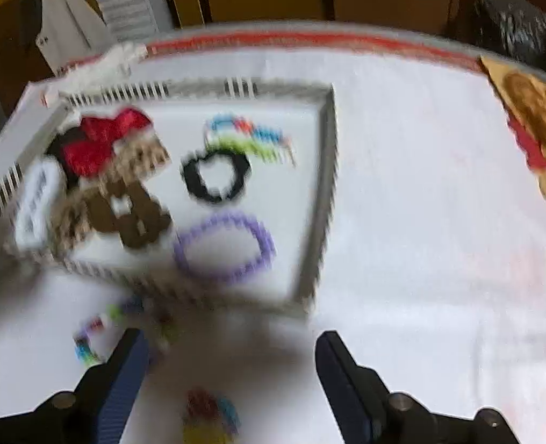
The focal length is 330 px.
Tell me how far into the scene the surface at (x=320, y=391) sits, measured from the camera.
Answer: approximately 183 millimetres
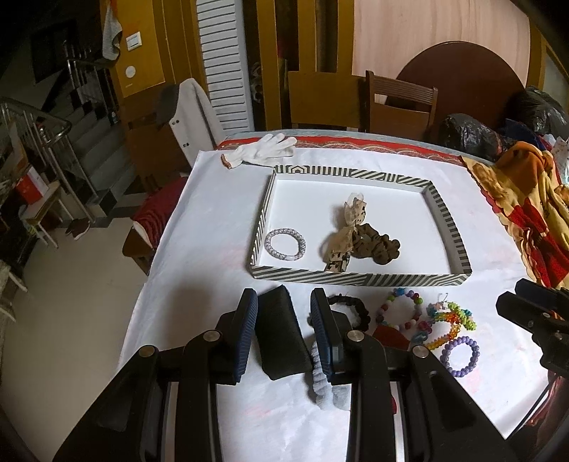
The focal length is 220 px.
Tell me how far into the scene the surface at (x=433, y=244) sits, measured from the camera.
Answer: approximately 316 millimetres
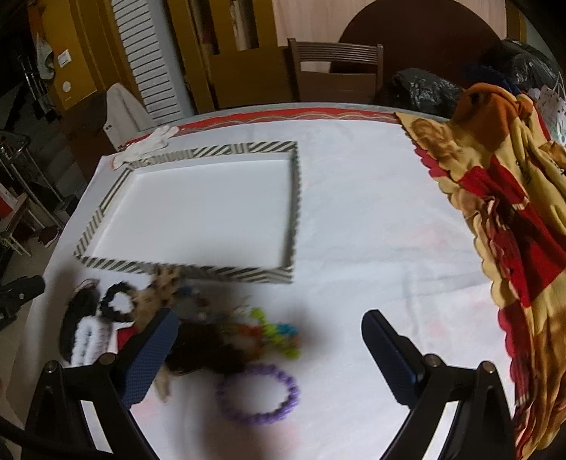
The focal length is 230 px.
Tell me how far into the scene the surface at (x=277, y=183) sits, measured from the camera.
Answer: approximately 336 millimetres
